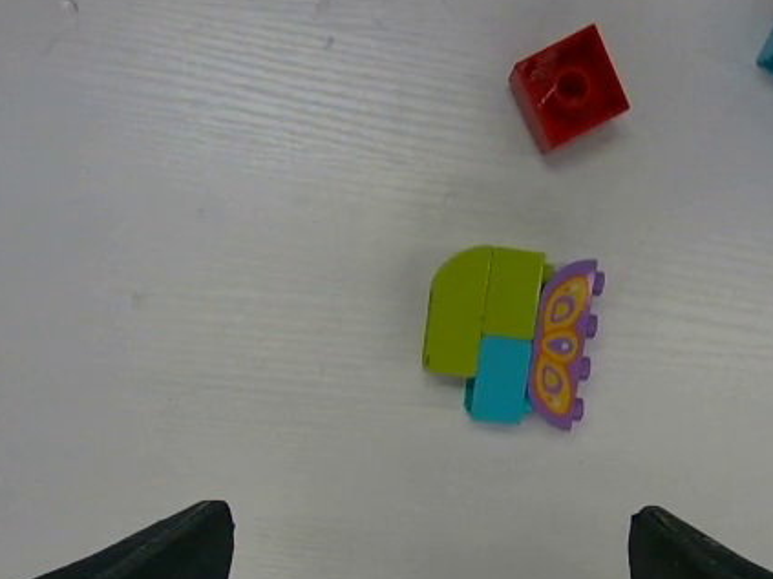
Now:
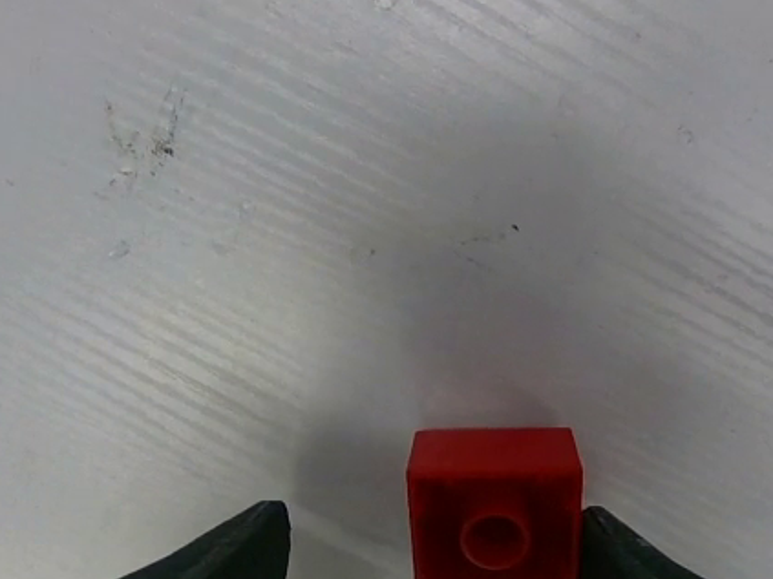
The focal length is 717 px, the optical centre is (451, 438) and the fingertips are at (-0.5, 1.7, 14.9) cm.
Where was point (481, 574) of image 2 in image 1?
[573, 111]
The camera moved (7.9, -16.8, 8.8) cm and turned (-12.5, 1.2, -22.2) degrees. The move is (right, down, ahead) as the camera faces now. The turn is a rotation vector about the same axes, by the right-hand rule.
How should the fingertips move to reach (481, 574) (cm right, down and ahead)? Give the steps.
Match in image 1: (573, 111)
Lens distortion: small
Corrected for the turn = (573, 111) rotated by (12.5, -1.2, 22.2) degrees = (733, -15)
Shift in y = -15 - 574 = -589 px
Pixels from centre = -15 - 438 = -453 px
Depth = (focal length × move down - pixels from centre × move ahead) / shift = (717 × (-16.8) - (-453) × 8.8) / (-589) = (-12045.6 - (-3986.4)) / (-589) = -8059.2 / (-589) = 13.7 cm
Right of the camera = (x - centre x) × depth / focal length = (481 - 451) × 13.7 / 717 = 0.6 cm
Down from the camera = (y - centre y) × depth / focal length = (574 - 438) × 13.7 / 717 = 2.6 cm
Offset = (right, down, depth) - fingertips = (0.6, 2.6, 13.7) - (-0.5, 1.7, 14.9) = (1.1, 0.9, -1.2) cm
Between the fingers? yes
